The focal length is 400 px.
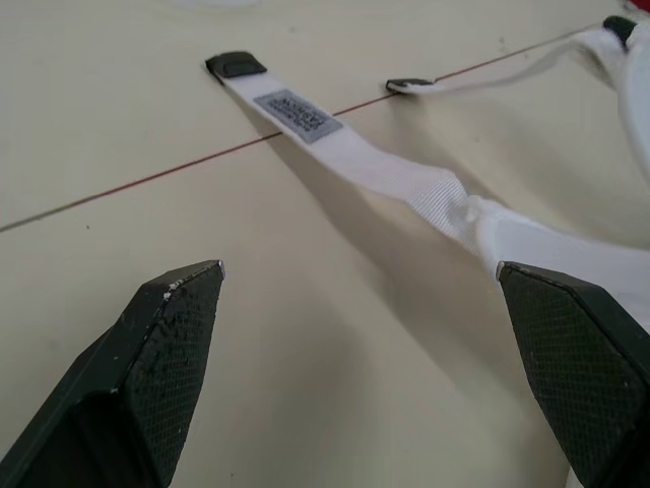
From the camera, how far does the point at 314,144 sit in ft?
0.55

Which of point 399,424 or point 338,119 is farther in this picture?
point 338,119

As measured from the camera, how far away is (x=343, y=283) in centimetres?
13.6

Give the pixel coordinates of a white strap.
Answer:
(381,168)

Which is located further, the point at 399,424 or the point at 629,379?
the point at 399,424

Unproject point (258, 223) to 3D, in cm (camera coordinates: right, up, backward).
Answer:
(-2.4, 0.7, -14.1)

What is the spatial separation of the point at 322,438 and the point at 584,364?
65mm

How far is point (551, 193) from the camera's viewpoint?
7.99 inches

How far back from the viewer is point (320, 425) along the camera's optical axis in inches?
4.16

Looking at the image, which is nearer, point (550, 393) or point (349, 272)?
point (550, 393)

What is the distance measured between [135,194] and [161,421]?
0.09m

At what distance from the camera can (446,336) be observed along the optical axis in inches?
5.30

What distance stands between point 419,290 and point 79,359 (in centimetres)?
10.9

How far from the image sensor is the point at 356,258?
0.14m

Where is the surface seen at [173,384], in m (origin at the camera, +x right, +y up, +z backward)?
(-0.027, -0.025, -0.070)

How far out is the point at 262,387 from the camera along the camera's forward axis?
104mm

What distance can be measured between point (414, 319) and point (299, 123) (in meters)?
0.10

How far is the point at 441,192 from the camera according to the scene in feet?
0.50
